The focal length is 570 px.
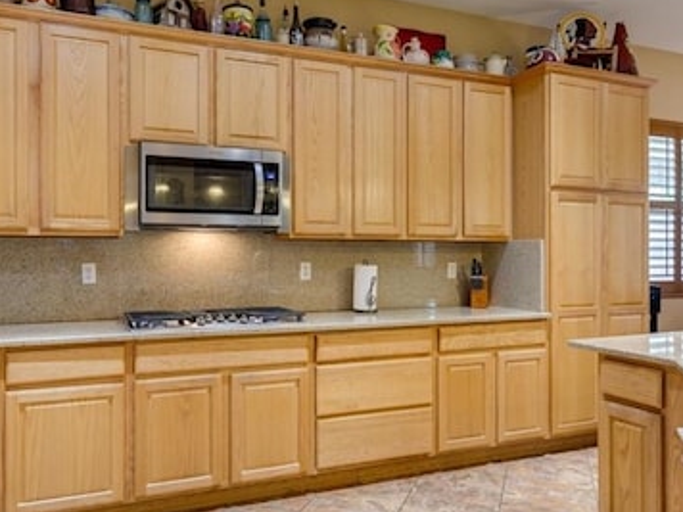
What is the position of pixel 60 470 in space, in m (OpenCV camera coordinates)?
(-1.26, 0.96, 2.49)

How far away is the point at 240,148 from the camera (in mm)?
3086

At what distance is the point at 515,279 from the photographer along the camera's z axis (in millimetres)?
3974

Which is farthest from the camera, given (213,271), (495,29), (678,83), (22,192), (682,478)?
(678,83)

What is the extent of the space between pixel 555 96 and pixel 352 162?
55.2 inches

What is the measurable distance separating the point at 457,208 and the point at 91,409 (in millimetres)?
2476

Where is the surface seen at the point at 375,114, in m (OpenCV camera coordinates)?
(0.19, -0.86, 3.48)

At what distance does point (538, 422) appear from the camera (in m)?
3.73

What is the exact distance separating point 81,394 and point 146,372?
296 millimetres

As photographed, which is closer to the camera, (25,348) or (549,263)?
(25,348)

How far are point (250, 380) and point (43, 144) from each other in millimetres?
1538

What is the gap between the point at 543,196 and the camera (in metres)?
3.74

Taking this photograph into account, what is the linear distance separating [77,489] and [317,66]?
253 cm

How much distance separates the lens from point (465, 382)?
3490mm

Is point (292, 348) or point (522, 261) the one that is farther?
point (522, 261)

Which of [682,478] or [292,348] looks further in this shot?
[292,348]

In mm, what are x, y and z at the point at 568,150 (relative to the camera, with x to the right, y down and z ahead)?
(1444, -679, 3781)

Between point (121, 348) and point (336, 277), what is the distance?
1524 mm

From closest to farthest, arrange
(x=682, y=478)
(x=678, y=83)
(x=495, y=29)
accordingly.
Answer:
(x=682, y=478) → (x=495, y=29) → (x=678, y=83)

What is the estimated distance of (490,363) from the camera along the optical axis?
3.57 metres

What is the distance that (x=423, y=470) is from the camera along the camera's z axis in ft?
11.3

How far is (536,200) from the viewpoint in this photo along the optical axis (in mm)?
3808

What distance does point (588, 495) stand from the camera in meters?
3.17
